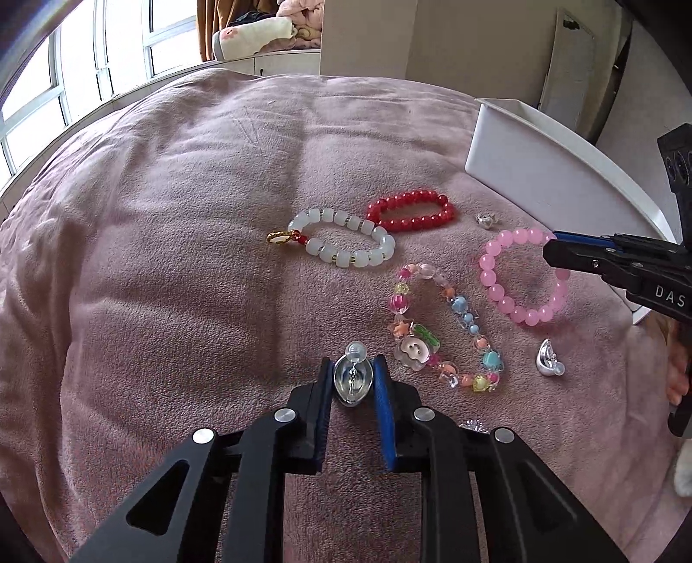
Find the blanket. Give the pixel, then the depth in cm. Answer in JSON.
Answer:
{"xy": [172, 216], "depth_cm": 15.0}

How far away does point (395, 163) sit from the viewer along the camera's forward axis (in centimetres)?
23.9

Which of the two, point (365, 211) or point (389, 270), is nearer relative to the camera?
point (389, 270)

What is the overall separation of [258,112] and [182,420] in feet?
1.161

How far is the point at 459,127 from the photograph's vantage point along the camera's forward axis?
34.3 centimetres

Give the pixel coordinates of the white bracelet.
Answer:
[346,241]

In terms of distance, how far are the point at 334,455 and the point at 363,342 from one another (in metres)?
0.058

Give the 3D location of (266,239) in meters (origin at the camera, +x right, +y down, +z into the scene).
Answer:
(-0.053, -0.038, 0.163)

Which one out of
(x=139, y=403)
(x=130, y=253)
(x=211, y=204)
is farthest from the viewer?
(x=211, y=204)

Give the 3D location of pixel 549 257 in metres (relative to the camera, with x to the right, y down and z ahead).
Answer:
(0.130, -0.026, 0.134)

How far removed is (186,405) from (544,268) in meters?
0.274

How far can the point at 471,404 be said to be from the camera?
0.124 m

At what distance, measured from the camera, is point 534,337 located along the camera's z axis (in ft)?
0.497

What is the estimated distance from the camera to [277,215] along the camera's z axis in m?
0.178

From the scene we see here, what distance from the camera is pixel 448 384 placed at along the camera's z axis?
12.8cm

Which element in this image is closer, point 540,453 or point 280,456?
point 280,456

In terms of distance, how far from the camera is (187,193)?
0.165 m

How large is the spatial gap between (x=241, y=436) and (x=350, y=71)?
127.1 cm

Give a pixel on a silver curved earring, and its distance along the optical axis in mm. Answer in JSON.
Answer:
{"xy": [548, 359], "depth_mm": 140}

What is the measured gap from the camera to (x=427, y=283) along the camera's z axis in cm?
15.9

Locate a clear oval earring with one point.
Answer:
[353, 378]
